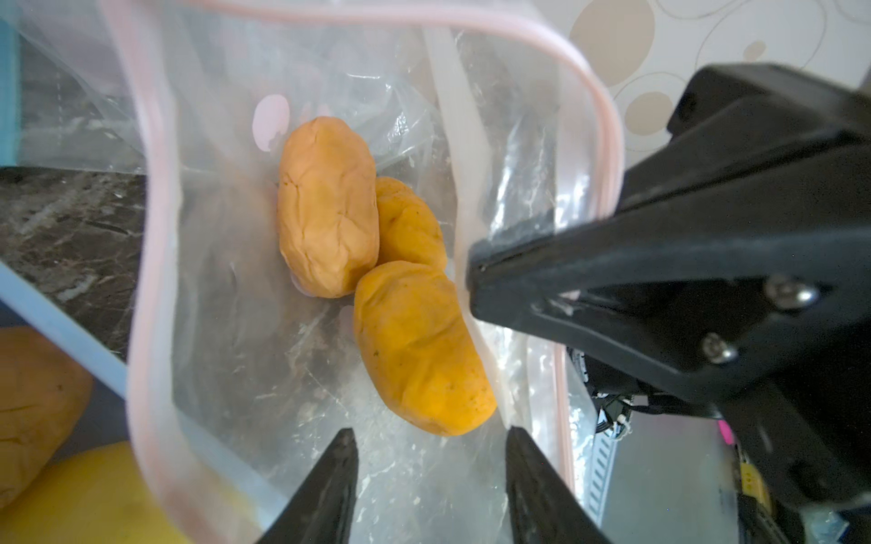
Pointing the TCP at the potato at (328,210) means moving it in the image up.
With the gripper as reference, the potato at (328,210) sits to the left.
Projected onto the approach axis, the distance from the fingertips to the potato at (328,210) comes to 0.070 m.
